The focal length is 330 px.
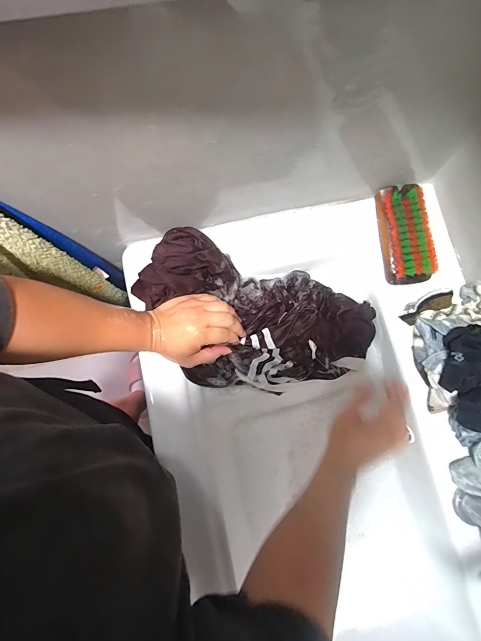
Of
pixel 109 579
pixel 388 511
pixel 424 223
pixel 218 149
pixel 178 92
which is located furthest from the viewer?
pixel 388 511

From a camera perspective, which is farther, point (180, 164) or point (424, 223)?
point (424, 223)

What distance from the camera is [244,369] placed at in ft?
1.530

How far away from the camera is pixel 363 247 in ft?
1.683

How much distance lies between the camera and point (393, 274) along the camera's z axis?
1.551 ft

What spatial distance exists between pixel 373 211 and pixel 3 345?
49.7 centimetres

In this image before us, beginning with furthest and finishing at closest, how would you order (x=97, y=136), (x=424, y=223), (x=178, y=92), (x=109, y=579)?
(x=424, y=223) > (x=97, y=136) > (x=178, y=92) > (x=109, y=579)

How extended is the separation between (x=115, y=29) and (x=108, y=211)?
0.741 feet

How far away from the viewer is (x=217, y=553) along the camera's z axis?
0.431 metres

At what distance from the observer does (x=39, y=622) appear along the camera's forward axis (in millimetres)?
170

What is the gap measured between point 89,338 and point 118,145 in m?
0.194

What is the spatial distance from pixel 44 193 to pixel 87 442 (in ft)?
0.833

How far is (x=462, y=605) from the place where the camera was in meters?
0.422

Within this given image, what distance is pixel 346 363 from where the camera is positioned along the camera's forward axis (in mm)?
491

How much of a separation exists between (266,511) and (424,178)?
1.810ft

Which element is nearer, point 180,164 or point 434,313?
point 180,164

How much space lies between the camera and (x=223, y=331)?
422mm

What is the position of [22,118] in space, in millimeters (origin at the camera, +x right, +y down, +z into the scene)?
(-171, -159, 257)

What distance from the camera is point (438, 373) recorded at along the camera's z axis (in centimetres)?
43.5

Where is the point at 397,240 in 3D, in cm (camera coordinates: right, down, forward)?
(22.1, -11.3, 46.3)

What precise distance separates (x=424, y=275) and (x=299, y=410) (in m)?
0.290

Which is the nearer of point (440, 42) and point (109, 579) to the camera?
point (109, 579)

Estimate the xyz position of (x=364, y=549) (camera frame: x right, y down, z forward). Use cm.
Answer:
(19.2, 35.6, 50.9)
